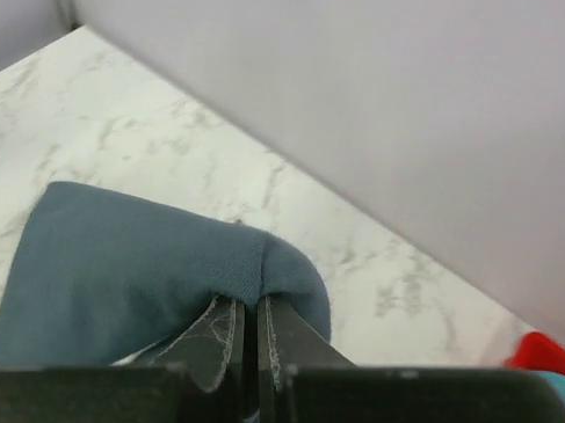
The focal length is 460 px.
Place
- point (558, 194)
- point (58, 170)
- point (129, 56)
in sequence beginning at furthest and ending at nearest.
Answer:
point (129, 56) → point (58, 170) → point (558, 194)

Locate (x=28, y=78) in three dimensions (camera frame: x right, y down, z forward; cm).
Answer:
(-43.5, -22.8, 75.4)

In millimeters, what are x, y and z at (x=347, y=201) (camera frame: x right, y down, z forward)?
(103, -16, 731)

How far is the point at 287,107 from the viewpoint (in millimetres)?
685

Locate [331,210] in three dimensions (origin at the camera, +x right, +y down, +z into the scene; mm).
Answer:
(75, -1, 716)

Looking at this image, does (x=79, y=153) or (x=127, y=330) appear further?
(x=79, y=153)

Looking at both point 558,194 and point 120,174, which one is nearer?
point 558,194

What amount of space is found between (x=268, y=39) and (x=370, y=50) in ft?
0.51

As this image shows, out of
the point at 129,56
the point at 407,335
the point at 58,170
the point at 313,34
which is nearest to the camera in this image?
the point at 313,34

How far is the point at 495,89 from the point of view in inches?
19.15

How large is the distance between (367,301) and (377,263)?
0.07m

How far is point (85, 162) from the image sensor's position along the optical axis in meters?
0.68

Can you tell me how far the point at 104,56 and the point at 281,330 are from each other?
2.779 ft

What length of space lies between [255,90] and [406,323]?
0.41m

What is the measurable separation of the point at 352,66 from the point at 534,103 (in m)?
0.21

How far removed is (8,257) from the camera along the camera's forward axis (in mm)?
581

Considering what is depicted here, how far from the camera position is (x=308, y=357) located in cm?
8.1

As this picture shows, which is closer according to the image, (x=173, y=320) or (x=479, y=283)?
(x=173, y=320)

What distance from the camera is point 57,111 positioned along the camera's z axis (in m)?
0.73

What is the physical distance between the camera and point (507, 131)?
20.00 inches

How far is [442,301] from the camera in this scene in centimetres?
66.4

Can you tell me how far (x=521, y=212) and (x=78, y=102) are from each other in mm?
683

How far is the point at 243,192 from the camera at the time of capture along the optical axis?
705 millimetres
